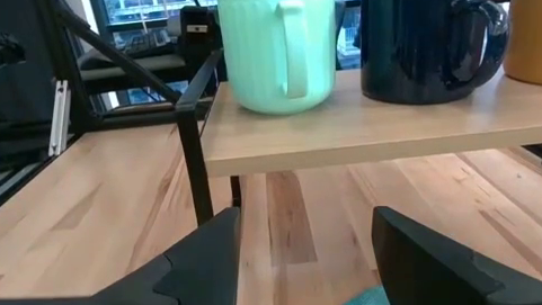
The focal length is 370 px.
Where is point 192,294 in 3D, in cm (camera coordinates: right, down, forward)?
(-1.3, 2.4, 6.2)

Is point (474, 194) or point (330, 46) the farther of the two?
point (474, 194)

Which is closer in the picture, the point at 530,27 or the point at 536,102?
the point at 536,102

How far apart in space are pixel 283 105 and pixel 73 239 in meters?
0.30

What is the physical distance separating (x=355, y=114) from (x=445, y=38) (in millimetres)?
76

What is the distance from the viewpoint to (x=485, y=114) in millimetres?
239

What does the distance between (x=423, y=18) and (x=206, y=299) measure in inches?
9.24

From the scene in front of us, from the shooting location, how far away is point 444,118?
0.787 ft

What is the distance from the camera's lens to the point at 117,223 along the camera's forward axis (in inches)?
16.75

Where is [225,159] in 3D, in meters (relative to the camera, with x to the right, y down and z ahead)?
(-0.026, 0.004, 0.216)

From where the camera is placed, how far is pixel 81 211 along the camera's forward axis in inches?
18.03

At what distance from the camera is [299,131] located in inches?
9.57

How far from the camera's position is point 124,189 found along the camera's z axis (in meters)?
0.51

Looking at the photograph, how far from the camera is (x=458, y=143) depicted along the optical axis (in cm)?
21.7

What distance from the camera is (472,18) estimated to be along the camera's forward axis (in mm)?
229

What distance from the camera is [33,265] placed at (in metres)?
0.37

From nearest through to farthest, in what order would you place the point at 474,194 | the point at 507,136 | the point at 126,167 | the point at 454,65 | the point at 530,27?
the point at 507,136 → the point at 454,65 → the point at 530,27 → the point at 474,194 → the point at 126,167

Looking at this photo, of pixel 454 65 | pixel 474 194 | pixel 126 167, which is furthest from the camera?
pixel 126 167

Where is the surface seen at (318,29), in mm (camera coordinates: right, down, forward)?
(32, -82, 247)

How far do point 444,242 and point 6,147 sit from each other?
0.94 metres

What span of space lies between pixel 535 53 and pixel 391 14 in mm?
126

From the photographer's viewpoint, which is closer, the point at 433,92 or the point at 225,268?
the point at 225,268

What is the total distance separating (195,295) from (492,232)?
371 millimetres
